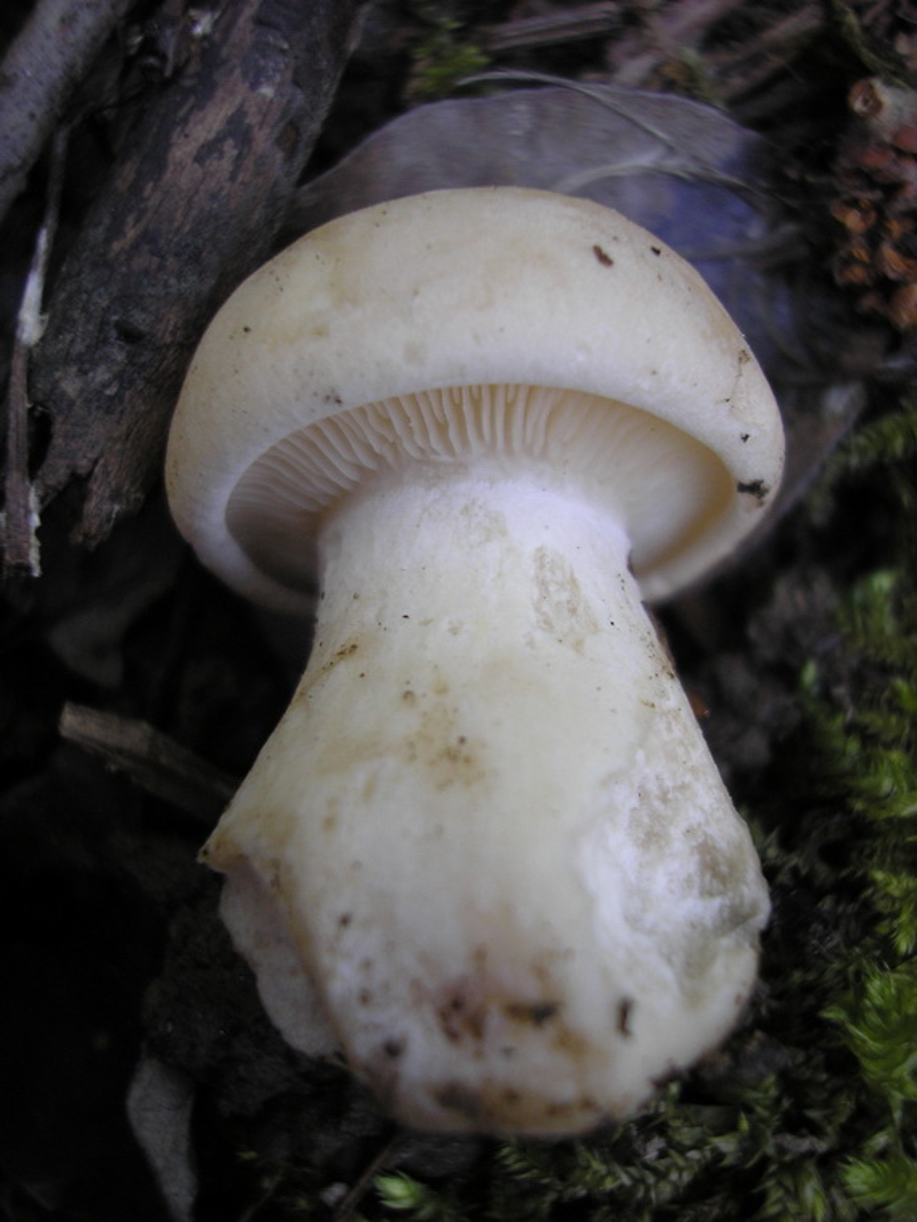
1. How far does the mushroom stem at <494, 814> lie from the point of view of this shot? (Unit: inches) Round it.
4 inches
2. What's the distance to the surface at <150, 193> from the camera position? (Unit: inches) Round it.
6 inches
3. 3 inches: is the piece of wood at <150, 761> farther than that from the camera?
yes
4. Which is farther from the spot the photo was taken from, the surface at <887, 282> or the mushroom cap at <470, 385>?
the surface at <887, 282>
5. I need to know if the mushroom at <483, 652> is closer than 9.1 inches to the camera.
yes
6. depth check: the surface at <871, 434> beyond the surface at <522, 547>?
yes
